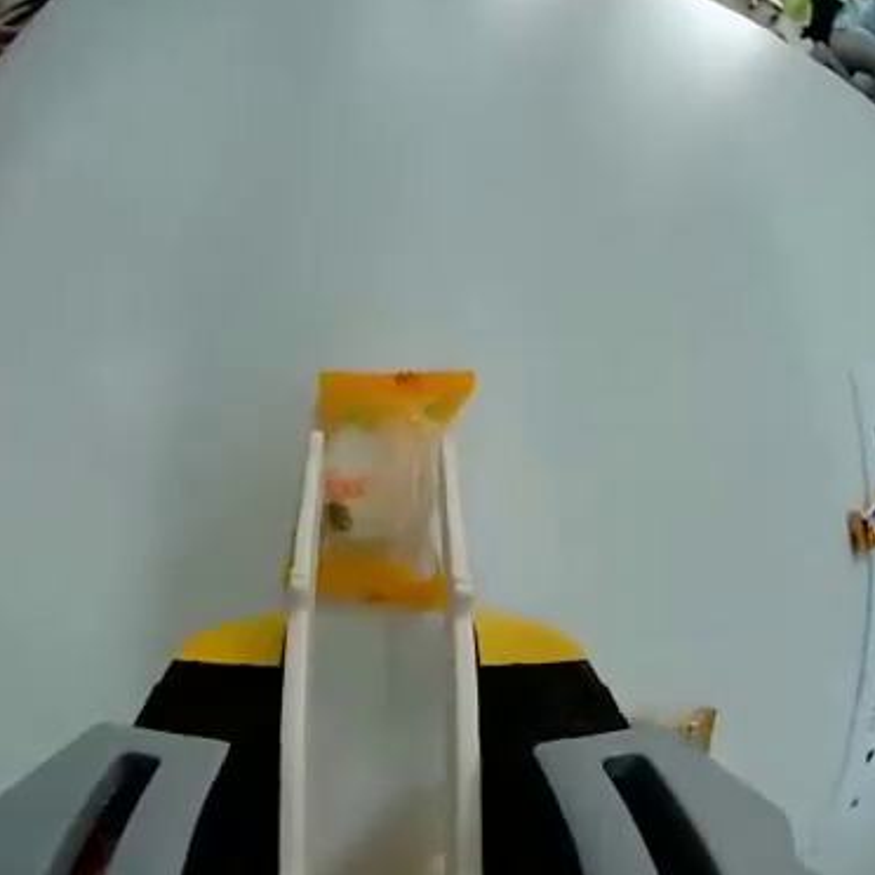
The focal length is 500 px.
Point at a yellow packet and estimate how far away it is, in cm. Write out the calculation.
Position in the image: (384, 424)
Endpoints: (396, 372), (396, 605)
Span in pixels = 605 - 372 = 233 px
Physical span ≈ 6.7 cm
Distance = focal length · physical span / span in pixels = 500 · 6.7 / 233 = 14.4 cm
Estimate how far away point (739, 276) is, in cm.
19.6
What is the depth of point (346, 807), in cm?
11.9
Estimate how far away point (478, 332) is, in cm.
17.5
